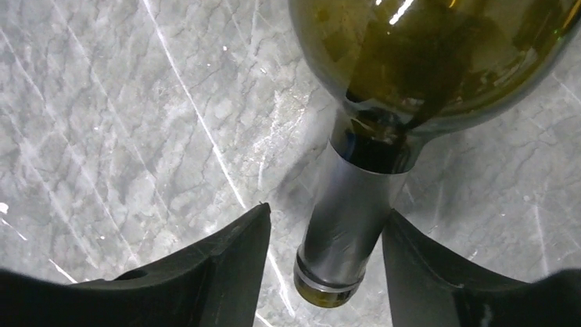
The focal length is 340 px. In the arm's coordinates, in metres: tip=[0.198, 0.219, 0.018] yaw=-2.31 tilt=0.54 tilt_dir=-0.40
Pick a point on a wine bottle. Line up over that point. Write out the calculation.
Wine bottle: pixel (429, 54)
Where the gripper would land: (324, 212)
Offset right in the picture ≈ 0.037 m
Offset up in the picture ≈ 0.068 m
Picture right, in the arm's axes = (cos(yaw), sin(yaw)) = (cos(-2.31), sin(-2.31)) = (-0.674, -0.739)
Picture up, in the arm's axes = (-sin(yaw), cos(yaw)) = (0.739, -0.674)
Move = offset right × picture right + offset up × picture up = 0.037 × (-0.674, -0.739) + 0.068 × (0.739, -0.674) = (0.025, -0.073) m
New position = tip + move = (0.198, 0.219) + (0.025, -0.073) = (0.223, 0.146) m
Distance to move = √(0.025² + (-0.073)²) = 0.077 m
Lined up to begin with (within 0.02 m)? 0.077 ≥ 0.02, so no
